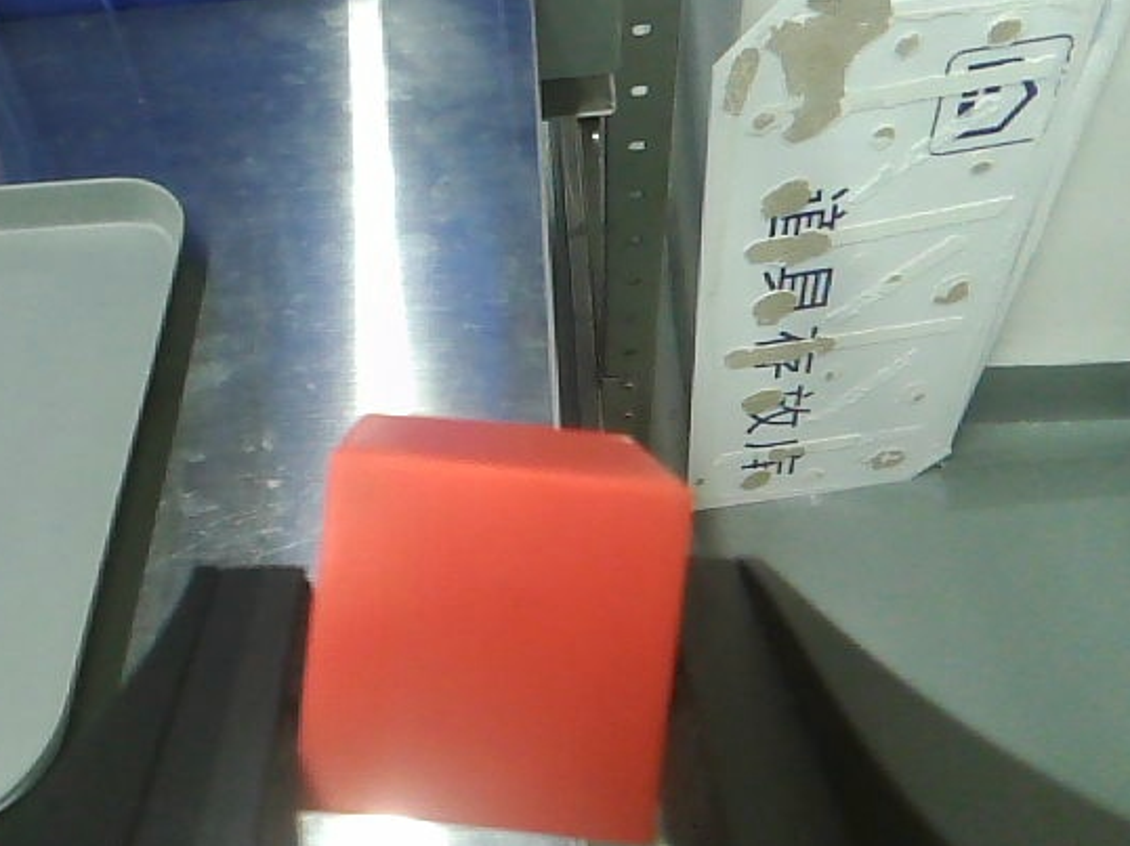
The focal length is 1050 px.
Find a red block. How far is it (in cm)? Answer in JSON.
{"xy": [496, 611], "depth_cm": 9.0}
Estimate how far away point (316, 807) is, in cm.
9.4
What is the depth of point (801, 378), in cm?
101.3
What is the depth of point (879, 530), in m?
1.13
